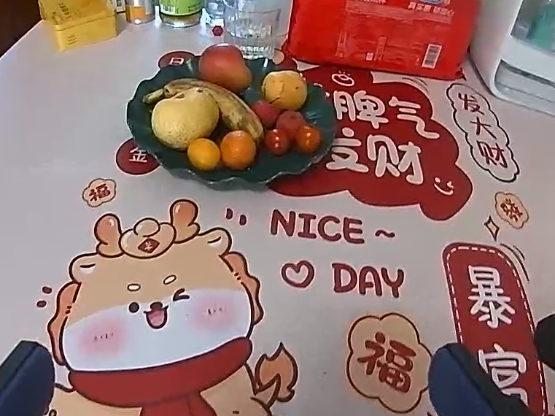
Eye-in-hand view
**Which side should I shove the yellow pear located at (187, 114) from, right or left, so it slides out of the frame across the more distant side edge?**
left

**To push the yellow pear off the nearer of the photo's left and right edges, which side of it do I poke, left or right?**
right

